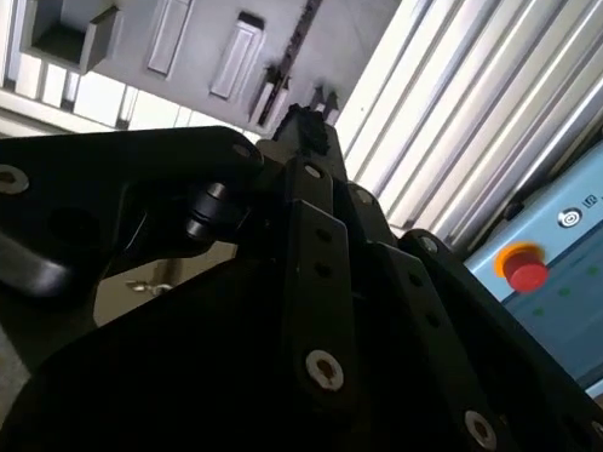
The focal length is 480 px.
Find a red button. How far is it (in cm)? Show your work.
Location: (526, 270)
Edge pixels: (513, 254), (537, 289)
Apparent size = √((537 − 513)² + (289 − 254)²) = 42 px
Physical size ≈ 3.1 cm
Depth = focal length × physical size ÷ apparent size = 480 × 3.1 ÷ 42 = 35.4 cm
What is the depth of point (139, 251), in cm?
9.4
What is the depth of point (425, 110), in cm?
34.4
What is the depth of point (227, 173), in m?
0.10
